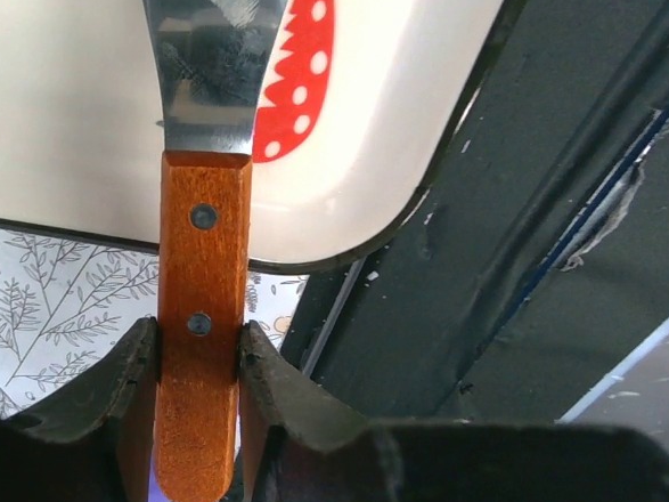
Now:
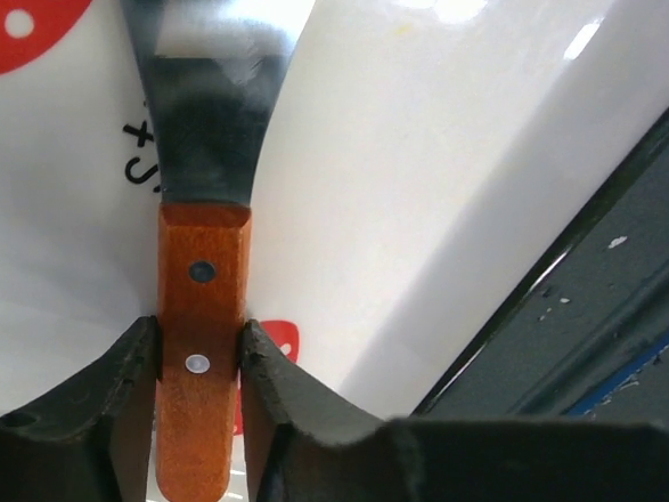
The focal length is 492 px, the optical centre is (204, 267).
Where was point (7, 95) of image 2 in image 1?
out of view
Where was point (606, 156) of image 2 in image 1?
out of view
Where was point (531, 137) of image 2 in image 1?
out of view
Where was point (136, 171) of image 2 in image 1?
out of view
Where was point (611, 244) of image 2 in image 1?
out of view
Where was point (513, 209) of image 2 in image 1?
out of view
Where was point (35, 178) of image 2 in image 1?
out of view
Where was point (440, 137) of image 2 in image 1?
out of view
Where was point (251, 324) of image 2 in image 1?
on the gripper
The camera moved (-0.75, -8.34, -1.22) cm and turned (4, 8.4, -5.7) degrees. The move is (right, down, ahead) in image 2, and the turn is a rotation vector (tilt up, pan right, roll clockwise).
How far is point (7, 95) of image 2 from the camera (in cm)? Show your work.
Same point in image 1: out of view, so can't triangulate
Depth by eye ≈ 11.3 cm
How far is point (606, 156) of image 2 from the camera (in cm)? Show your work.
Same point in image 1: out of view, so can't triangulate
Depth by eye ≈ 11.8 cm
